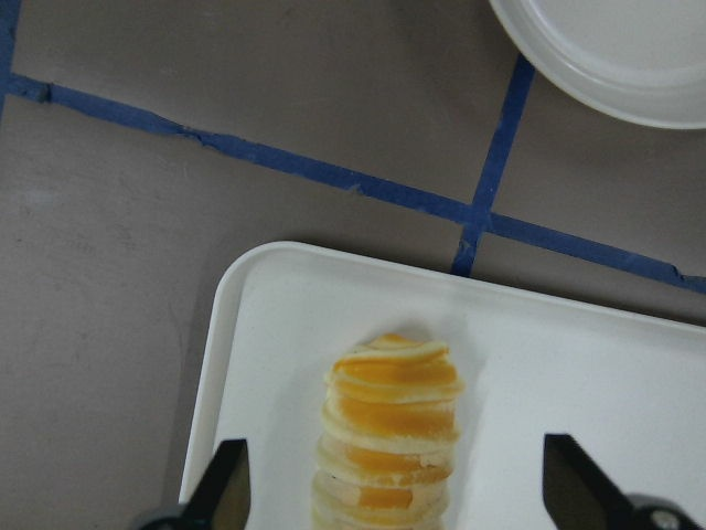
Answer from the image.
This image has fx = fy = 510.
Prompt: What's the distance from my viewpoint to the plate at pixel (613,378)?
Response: About 26.2cm.

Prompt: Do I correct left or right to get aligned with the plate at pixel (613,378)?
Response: Hmm, right.

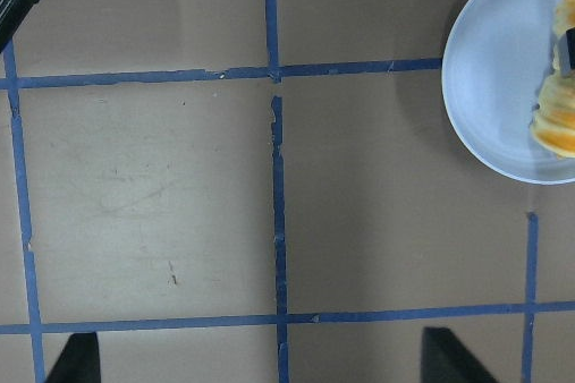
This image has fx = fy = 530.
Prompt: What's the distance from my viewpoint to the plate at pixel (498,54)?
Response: About 47.4cm.

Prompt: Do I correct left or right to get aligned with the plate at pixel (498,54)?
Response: Hmm, right.

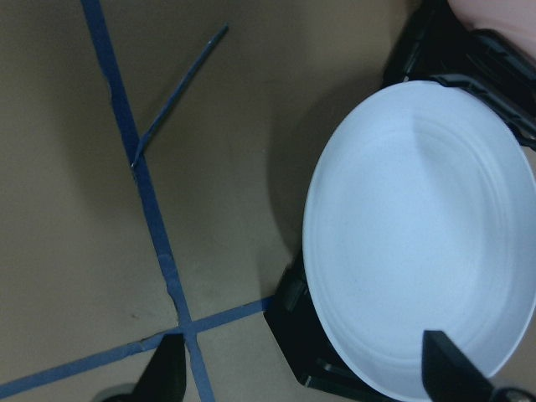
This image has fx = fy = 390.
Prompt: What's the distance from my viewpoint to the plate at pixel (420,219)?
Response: About 28.5cm.

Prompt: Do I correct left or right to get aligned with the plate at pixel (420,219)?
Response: Hmm, right.

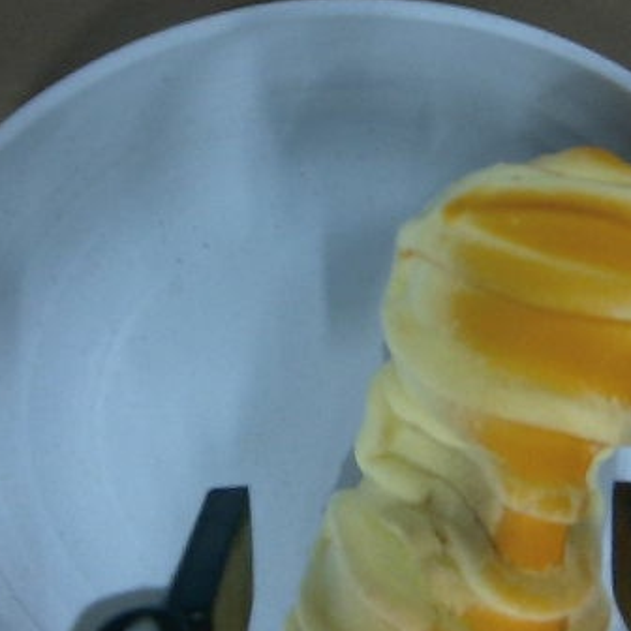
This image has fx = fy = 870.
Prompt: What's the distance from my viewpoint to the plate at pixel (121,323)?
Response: About 19.1cm.

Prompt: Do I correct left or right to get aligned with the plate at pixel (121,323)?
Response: Hmm, left.

